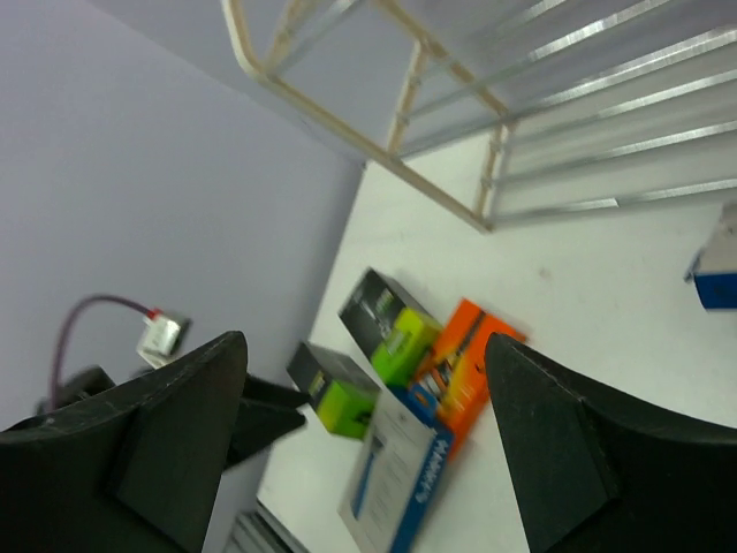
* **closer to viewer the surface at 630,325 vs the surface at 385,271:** the surface at 630,325
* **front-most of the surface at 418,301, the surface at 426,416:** the surface at 426,416
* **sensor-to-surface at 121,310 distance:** 74 centimeters
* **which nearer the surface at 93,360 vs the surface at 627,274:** the surface at 627,274
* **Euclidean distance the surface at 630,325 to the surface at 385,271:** 41 centimeters
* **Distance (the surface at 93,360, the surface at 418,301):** 52 centimeters
